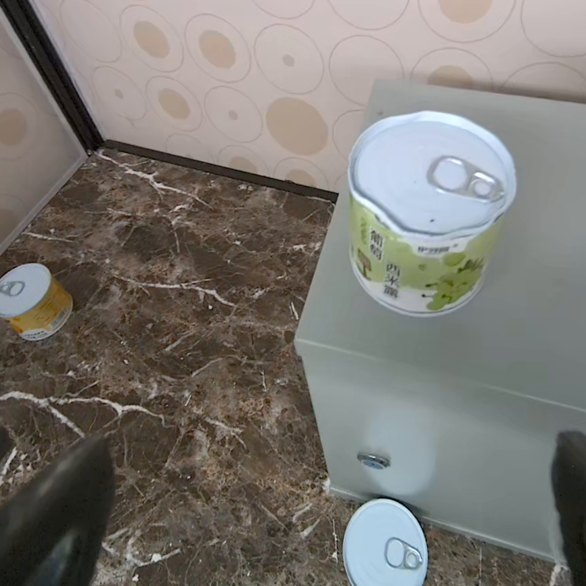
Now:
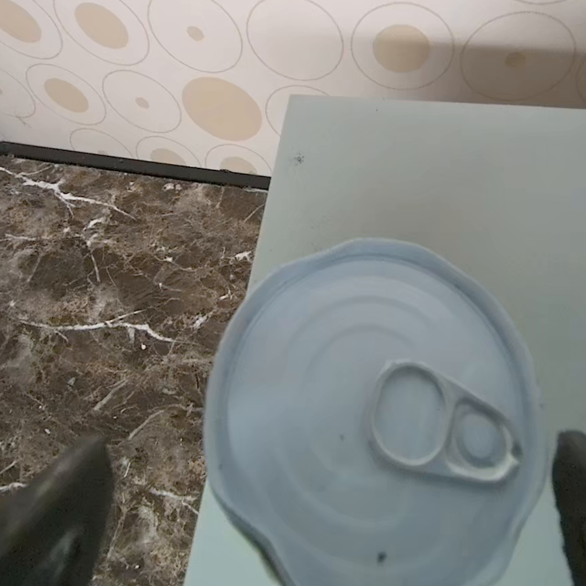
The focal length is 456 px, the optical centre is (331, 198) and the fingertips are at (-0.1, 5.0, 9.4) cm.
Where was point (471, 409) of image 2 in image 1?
[481, 175]
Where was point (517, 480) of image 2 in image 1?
[501, 199]
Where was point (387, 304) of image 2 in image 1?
[439, 134]
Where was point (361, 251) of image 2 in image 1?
[428, 110]
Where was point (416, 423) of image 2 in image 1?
[452, 176]
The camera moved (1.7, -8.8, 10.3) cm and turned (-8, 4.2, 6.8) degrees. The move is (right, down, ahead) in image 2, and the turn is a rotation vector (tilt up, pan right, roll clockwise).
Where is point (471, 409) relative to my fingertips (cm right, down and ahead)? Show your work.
Match in image 1: (481, 175)
Lens distortion: small
Corrected for the turn = (481, 175) rotated by (8, -4.2, -6.8) degrees = (440, 96)
Shift in y = 96 - 409 = -313 px
Pixels from centre = 96 - 198 = -102 px
Depth = (focal length * move down - pixels from centre * move ahead) / shift = (456 * (-8.8) - (-102) * 10.3) / (-313) = (-4012.8 - (-1050.6)) / (-313) = -2962.2 / (-313) = 9.5 cm
Right of the camera ~ 2.9 cm
Down from the camera ~ 4.1 cm
From the fingertips = (right, down, depth) - fingertips = (2.9, 4.1, 9.5) - (-0.1, 5.0, 9.4) = (3.0, -0.9, 0.1) cm
Between the fingers? maybe
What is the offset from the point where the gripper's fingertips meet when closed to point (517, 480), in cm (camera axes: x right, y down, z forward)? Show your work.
Match in image 1: (501, 199)
Lens distortion: small
Corrected for the turn = (501, 199) rotated by (8, -4.2, -6.8) degrees = (461, 118)
Shift in y = 118 - 480 = -362 px
Pixels from centre = 118 - 198 = -80 px
Depth = (focal length * move down - pixels from centre * move ahead) / shift = (456 * (-8.8) - (-80) * 10.3) / (-362) = (-4012.8 - (-824)) / (-362) = -3188.8 / (-362) = 8.8 cm
Right of the camera ~ 3.6 cm
Down from the camera ~ 5.1 cm
From the fingertips = (right, down, depth) - fingertips = (3.6, 5.1, 8.8) - (-0.1, 5.0, 9.4) = (3.7, 0.1, -0.6) cm
Between the fingers? maybe
